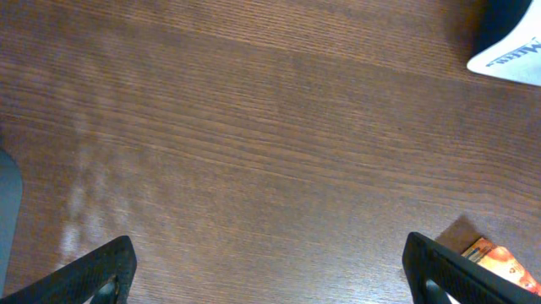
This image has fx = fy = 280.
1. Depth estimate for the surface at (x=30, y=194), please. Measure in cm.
I'd say 23.8 cm.
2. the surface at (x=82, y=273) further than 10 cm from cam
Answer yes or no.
no
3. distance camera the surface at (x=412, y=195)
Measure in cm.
I'd estimate 23.6 cm.
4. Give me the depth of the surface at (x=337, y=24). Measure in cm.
22.7 cm from the camera.
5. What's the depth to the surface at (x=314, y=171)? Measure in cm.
23.5 cm or so.
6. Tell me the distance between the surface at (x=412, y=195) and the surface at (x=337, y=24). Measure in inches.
Approximately 6.2 in.
